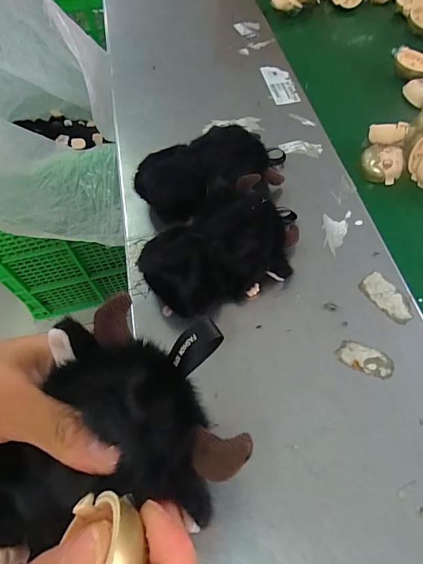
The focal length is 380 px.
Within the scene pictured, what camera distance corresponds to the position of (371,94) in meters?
0.563

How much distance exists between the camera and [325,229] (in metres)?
0.367

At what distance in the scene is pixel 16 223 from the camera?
0.572 metres

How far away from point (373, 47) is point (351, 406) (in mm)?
558

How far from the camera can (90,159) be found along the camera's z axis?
664 millimetres

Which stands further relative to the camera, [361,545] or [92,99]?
[92,99]

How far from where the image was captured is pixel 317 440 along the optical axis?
0.920 feet

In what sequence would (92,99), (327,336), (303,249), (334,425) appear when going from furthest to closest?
(92,99), (303,249), (327,336), (334,425)

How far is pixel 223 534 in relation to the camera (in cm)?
25.7

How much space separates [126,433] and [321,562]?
179 millimetres

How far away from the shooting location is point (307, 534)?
0.255 m

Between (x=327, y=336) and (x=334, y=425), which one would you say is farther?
(x=327, y=336)

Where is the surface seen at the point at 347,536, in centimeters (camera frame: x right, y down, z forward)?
(8.7, 16.0, 25.4)

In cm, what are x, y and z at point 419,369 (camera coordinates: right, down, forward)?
(16.0, 6.6, 30.0)

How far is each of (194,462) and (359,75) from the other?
2.062ft

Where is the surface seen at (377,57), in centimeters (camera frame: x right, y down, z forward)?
(25.4, -34.5, 57.0)

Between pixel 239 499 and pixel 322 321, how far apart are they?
14.7 centimetres

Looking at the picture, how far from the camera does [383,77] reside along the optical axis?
55.3cm

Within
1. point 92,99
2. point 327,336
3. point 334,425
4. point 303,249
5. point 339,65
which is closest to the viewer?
point 334,425

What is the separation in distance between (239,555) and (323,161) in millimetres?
357

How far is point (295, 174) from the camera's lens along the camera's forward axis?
410 mm

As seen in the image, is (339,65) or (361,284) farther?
(339,65)

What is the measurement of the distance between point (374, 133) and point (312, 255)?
18.9cm
